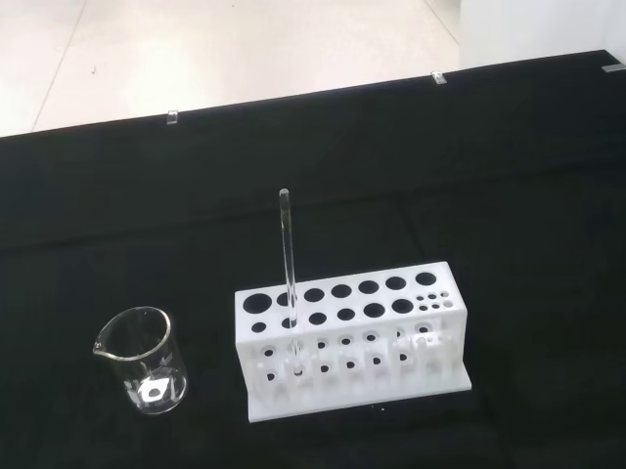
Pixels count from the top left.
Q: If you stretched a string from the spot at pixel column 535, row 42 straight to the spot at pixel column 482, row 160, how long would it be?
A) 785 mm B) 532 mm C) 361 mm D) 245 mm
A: A
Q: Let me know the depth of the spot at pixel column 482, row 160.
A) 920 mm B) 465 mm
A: A
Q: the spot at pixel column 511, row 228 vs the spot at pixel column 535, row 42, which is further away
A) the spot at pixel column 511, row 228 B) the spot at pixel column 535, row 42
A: B
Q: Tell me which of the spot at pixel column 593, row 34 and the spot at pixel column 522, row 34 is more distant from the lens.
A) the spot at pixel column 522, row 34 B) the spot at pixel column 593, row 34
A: A
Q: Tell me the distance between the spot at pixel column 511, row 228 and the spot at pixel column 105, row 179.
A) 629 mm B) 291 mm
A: A
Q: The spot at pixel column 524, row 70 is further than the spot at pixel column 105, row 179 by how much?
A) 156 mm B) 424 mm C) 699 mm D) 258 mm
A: A
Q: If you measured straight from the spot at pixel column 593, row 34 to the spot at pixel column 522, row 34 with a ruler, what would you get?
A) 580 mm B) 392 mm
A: B
